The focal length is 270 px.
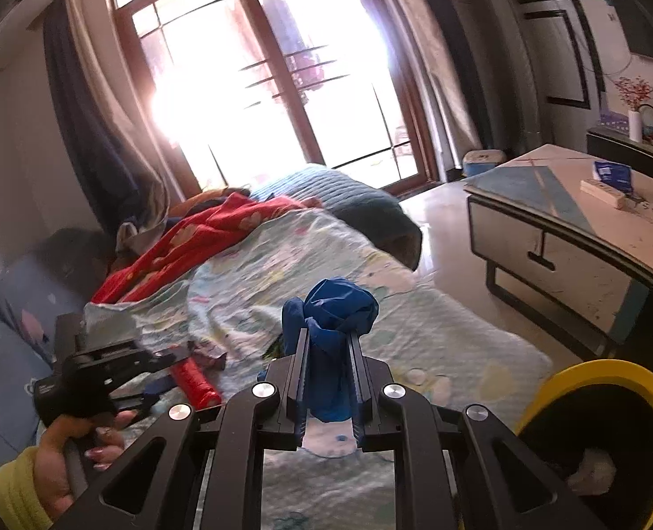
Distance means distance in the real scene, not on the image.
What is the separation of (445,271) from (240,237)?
945 millimetres

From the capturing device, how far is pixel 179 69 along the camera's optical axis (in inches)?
46.81

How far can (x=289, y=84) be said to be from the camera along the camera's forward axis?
4.675 ft

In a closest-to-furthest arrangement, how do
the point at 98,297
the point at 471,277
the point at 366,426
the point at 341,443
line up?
the point at 366,426, the point at 341,443, the point at 98,297, the point at 471,277

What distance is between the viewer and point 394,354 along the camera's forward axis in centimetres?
22.8

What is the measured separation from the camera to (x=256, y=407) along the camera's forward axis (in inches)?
2.62

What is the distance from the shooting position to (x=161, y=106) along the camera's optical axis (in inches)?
48.60

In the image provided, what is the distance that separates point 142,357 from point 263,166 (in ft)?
5.432

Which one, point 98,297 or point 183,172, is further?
point 183,172

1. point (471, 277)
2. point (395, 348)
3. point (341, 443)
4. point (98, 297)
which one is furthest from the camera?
point (471, 277)

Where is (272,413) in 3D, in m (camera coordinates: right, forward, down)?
(-0.016, 0.069, 0.042)

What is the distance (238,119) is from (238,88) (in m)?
0.217

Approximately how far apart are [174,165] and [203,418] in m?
1.760

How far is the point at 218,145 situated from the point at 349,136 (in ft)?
2.899

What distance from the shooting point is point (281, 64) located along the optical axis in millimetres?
1346

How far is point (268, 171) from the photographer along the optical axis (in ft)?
5.577

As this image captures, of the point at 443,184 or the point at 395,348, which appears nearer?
the point at 395,348

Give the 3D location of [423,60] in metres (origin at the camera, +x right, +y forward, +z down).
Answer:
(0.648, 1.366, -1.380)

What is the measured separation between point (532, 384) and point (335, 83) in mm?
1920

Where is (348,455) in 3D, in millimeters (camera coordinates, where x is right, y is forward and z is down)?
(16, 161, 138)

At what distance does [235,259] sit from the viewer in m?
0.515

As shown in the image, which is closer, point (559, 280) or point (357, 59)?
point (559, 280)

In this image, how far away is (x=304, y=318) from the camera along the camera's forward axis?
4.69 inches
